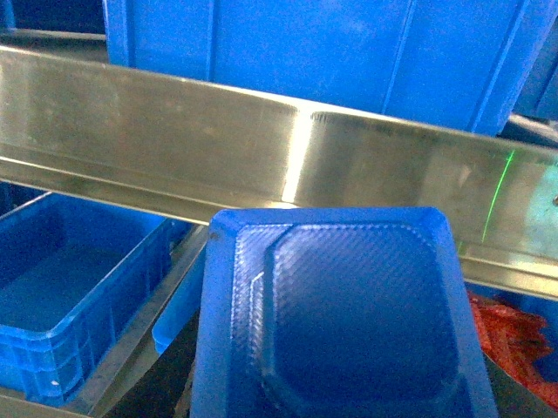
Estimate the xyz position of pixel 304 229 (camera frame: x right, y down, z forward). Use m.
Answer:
(0.003, 0.002, 0.065)

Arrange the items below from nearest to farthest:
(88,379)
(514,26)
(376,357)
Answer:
(376,357)
(514,26)
(88,379)

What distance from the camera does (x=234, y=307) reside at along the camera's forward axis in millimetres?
61

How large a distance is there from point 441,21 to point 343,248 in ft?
0.700

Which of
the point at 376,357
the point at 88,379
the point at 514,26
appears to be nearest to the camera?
the point at 376,357

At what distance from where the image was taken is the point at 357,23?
0.724 feet

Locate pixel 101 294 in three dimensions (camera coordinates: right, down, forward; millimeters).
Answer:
(-308, 129, 585)

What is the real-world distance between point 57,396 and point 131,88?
530 millimetres

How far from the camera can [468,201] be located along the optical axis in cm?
22.5

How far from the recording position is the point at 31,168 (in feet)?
0.822

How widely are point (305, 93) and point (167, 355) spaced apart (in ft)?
0.689

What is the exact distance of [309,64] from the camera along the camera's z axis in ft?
0.768

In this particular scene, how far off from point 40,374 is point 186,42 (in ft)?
1.742

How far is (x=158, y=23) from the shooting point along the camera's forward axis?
9.22 inches

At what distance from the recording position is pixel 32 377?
1.709 ft

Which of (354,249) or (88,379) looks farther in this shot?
(88,379)

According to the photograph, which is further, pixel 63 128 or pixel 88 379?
pixel 88 379

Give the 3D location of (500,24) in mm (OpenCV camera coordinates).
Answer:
(130, -117, 213)

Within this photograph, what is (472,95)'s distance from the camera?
231 millimetres

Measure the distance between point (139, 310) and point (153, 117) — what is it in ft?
1.906

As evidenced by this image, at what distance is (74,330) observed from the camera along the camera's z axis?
0.521 meters

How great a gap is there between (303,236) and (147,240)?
73.6cm

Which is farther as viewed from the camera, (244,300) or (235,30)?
(235,30)
